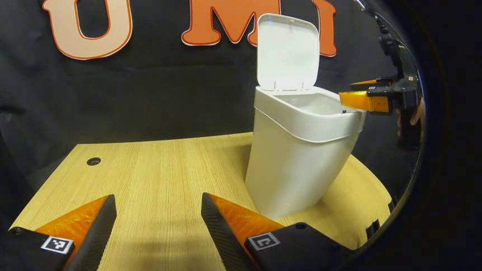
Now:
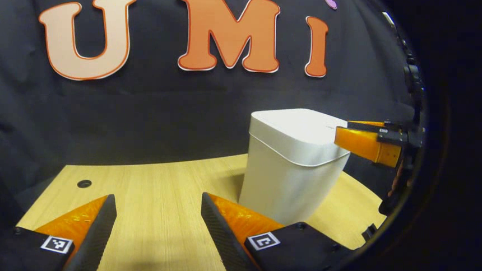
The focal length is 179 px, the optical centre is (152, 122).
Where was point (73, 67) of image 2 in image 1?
[79, 48]
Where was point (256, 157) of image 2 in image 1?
[262, 133]
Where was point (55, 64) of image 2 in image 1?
[62, 46]
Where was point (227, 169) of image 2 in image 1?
[234, 144]
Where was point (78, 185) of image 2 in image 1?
[87, 162]
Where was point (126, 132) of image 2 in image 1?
[134, 109]
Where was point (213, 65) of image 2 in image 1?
[218, 40]
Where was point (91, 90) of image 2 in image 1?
[98, 69]
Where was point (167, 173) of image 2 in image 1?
[175, 150]
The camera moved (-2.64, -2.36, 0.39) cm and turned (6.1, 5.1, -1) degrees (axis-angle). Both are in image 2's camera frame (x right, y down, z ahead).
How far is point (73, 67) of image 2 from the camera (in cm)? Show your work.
In image 1: (79, 48)
Lens distortion: too large to triangulate
Estimated depth ≈ 43.5 cm
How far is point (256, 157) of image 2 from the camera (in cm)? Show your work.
In image 1: (262, 133)
Lens distortion: too large to triangulate
Estimated depth ≈ 31.3 cm
